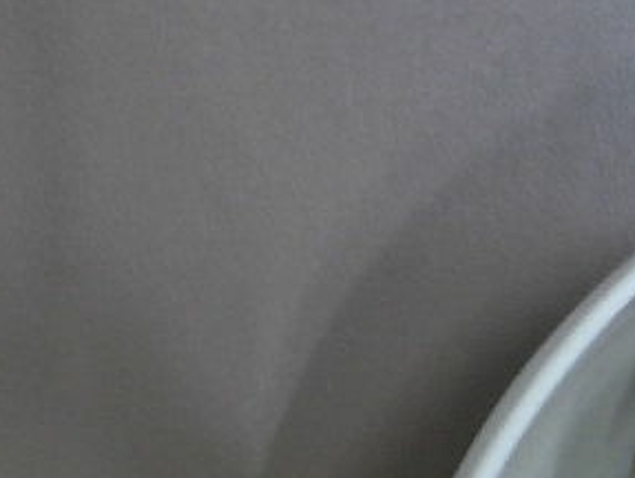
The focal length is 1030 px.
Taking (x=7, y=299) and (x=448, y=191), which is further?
(x=448, y=191)

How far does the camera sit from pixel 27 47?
0.472 ft

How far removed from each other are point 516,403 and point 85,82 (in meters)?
0.077

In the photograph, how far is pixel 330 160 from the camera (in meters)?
0.162

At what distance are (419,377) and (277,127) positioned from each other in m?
0.048

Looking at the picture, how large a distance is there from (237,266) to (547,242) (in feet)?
0.179

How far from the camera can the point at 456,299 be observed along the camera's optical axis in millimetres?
172

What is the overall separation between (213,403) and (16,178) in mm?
45

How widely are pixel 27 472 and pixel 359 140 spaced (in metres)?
0.072

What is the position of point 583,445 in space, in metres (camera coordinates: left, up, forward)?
(-0.043, -0.033, 0.167)

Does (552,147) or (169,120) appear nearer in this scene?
(169,120)

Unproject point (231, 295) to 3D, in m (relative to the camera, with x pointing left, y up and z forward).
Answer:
(0.013, -0.009, 0.158)

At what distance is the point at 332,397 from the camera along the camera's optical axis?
0.165 meters

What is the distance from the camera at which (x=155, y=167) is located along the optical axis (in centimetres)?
15.2

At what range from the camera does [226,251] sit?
15.7cm

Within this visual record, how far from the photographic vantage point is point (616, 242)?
0.597ft

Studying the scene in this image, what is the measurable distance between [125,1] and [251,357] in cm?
5.6

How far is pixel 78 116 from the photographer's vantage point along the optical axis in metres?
0.147

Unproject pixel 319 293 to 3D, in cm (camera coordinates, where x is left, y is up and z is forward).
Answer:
(0.0, -0.9, 16.3)

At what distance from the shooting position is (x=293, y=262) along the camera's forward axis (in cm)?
16.1

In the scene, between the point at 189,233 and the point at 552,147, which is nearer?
the point at 189,233
